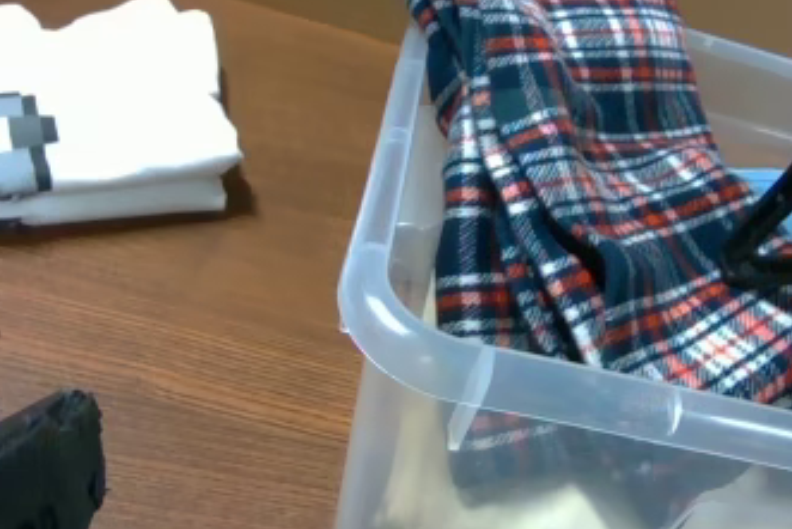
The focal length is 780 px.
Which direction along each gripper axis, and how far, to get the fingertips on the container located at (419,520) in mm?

Roughly 18 mm to the left, 126 mm down and 88 mm forward.

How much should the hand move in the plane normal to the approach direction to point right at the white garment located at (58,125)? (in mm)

The sideways and vertical offset from the gripper's axis to the white garment located at (58,125) is 188 mm to the left and 67 mm down.

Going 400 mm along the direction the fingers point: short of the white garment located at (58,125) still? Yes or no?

no

